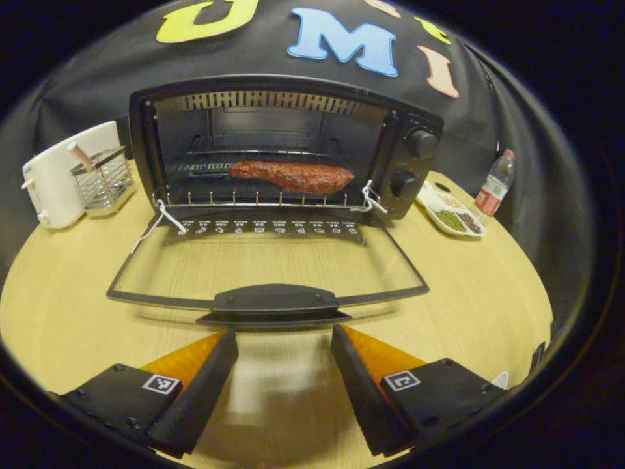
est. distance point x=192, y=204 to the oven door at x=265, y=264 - 5.6 in
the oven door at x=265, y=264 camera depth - 8.9 in
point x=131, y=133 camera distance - 5.5 in
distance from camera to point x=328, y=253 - 10.0 in
